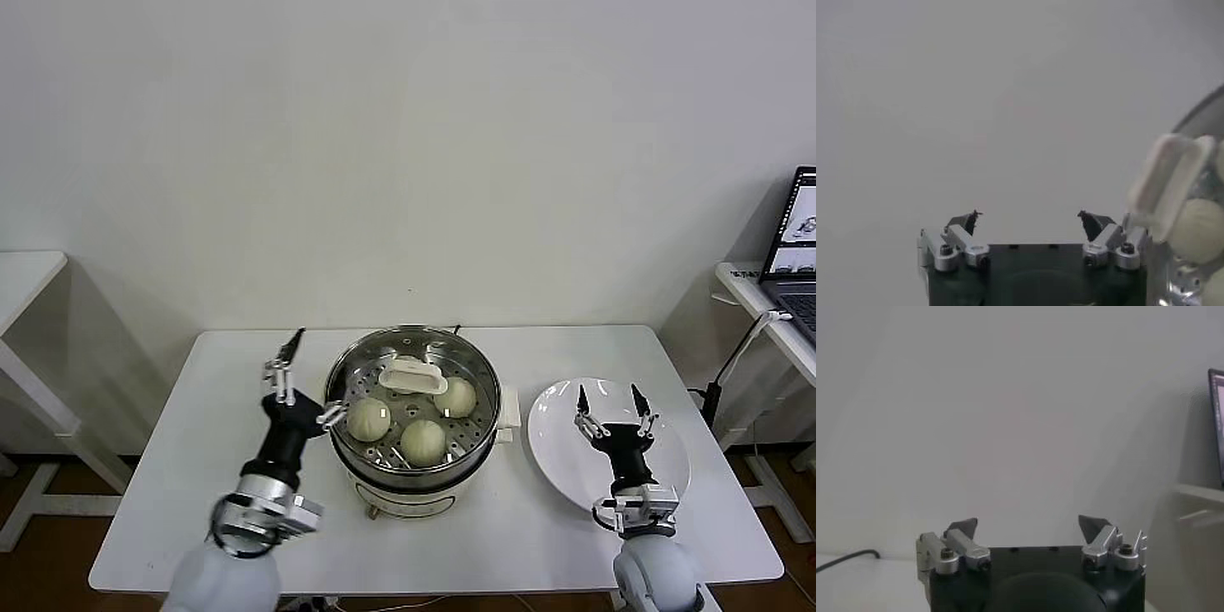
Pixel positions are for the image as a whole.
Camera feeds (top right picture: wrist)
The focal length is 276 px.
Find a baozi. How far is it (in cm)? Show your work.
Position in the image: (1200, 229)
Edge pixels: (1188, 260), (1216, 203)
Size in pixels = sqrt((1216 - 1188)^2 + (260 - 203)^2) = 64 px
True size: about 7.5 cm
Distance = focal length * true size / size in pixels = 276 * 7.5 / 64 = 32.3 cm
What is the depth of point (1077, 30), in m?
0.686
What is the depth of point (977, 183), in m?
0.595
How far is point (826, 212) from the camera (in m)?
0.546
